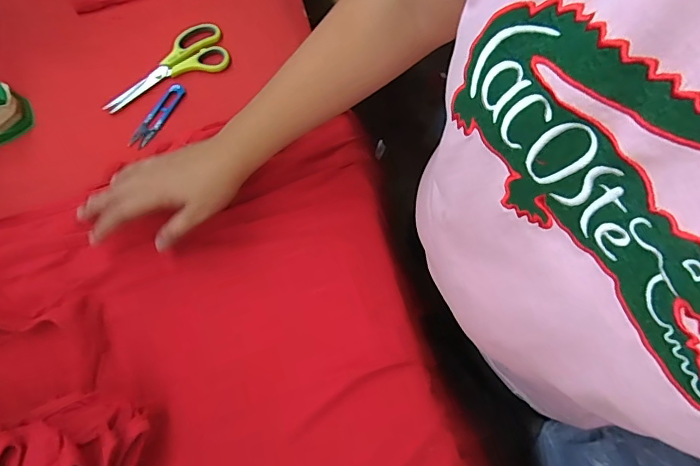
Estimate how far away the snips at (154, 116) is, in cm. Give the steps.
Edges: (182, 85), (136, 146)
True size ≈ 10.3 cm
Size in pixels = √((182 − 136)² + (146 − 85)²) = 76 px
Focal length ≈ 430 px
Distance from the camera = focal length × true size ÷ size in pixels = 430 × 10.3 ÷ 76 = 58.3 cm
